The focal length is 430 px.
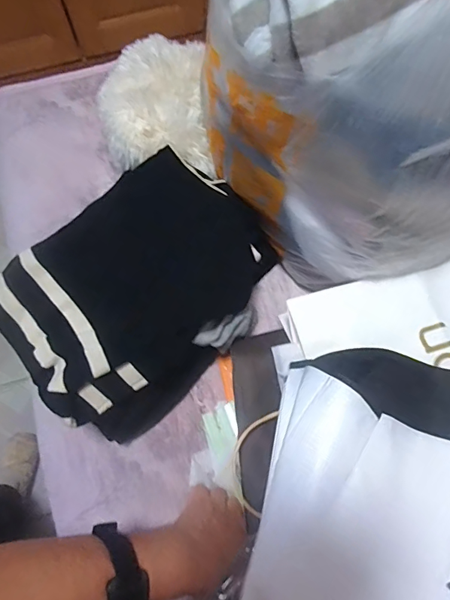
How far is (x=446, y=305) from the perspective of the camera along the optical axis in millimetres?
462

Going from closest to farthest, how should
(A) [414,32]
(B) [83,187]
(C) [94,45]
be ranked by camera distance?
1. (A) [414,32]
2. (B) [83,187]
3. (C) [94,45]

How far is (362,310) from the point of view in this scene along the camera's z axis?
462 mm

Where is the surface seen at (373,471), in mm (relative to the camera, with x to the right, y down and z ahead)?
(120, 139, 347)

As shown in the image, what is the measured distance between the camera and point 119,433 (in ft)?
1.44

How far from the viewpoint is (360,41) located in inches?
11.99

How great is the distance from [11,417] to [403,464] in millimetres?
787

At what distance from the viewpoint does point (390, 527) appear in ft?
1.14

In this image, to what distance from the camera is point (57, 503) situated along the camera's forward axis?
463mm

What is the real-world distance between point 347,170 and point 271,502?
0.889 feet

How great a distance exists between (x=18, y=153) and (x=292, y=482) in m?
0.56

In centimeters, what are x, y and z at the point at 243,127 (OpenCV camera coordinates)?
(1.8, -16.4, 40.9)

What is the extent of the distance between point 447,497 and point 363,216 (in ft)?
0.83

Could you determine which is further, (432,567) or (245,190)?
(245,190)

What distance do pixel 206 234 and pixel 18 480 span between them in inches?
26.43

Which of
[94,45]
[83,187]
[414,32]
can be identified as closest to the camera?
[414,32]

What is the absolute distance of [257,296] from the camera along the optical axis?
0.54m

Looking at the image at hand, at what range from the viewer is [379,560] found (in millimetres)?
333

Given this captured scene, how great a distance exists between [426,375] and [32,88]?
0.66 meters

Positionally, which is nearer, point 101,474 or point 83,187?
point 101,474

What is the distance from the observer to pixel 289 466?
33.5 centimetres

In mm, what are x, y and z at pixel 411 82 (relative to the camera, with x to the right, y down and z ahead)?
(123, -143, 288)

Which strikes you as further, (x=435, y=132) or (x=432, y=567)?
(x=432, y=567)
